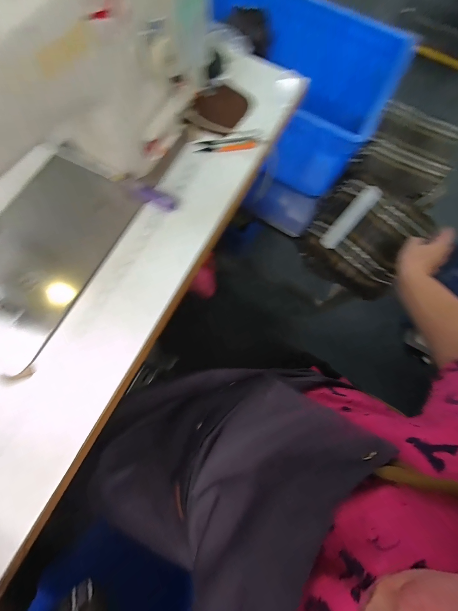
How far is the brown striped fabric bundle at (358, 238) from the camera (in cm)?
63.5
